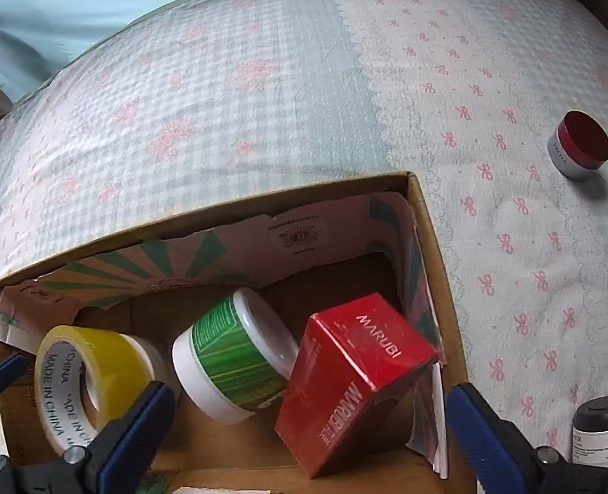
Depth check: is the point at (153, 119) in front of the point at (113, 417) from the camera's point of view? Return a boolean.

false

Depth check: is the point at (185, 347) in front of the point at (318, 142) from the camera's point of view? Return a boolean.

true

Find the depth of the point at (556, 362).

6.7 in

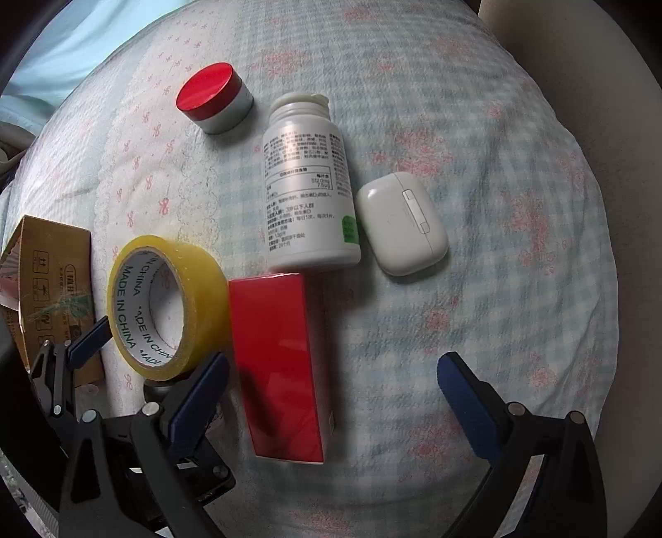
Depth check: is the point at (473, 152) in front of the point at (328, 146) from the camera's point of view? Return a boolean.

false

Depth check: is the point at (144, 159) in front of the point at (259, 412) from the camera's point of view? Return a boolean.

false

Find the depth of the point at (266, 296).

4.7 in

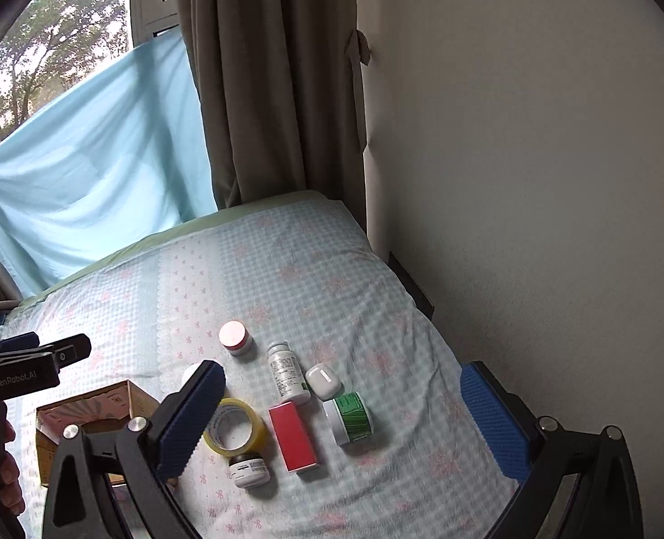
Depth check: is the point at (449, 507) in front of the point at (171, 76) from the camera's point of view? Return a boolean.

true

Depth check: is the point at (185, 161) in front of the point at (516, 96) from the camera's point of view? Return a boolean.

false

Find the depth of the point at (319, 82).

26.9 in

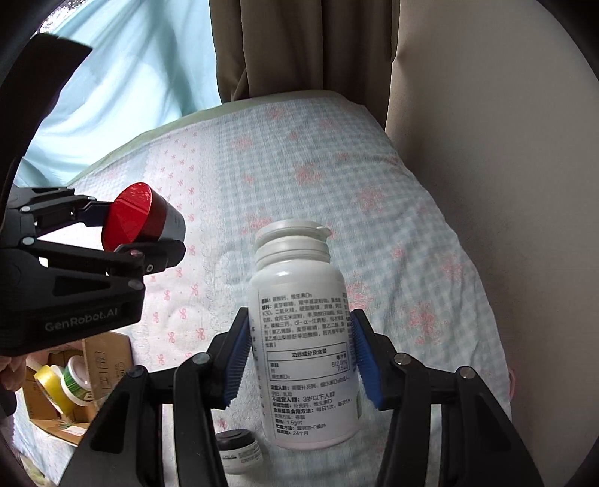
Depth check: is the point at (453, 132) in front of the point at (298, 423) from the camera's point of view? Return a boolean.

false

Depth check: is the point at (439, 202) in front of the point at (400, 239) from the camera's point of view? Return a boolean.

false

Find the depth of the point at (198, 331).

10.5 in

